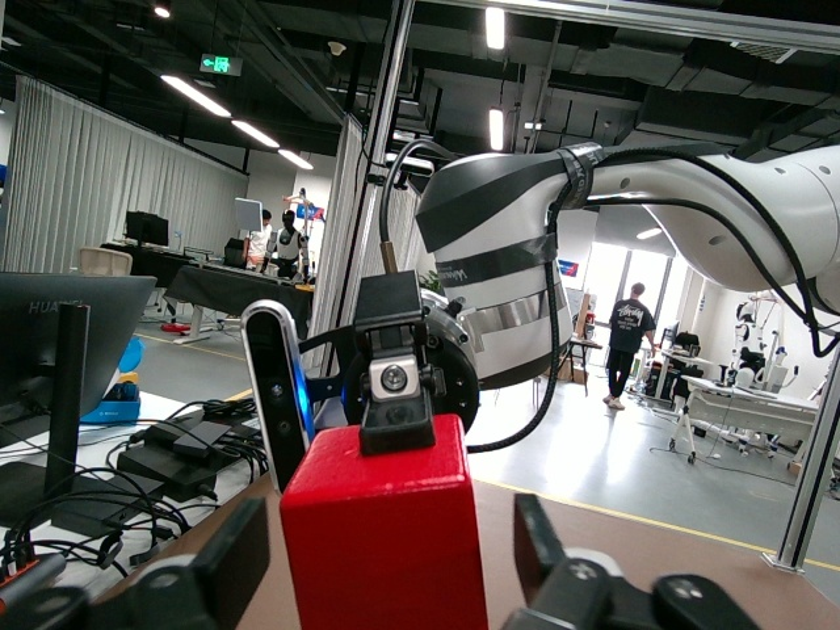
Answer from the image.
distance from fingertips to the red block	0.022m
